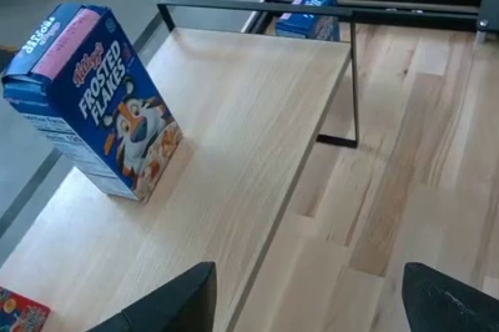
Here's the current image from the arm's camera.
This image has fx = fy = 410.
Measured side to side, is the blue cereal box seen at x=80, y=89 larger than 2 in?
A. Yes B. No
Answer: A
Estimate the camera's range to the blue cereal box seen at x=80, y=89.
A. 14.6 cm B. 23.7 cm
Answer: B
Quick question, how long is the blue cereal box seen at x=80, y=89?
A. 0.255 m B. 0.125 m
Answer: B
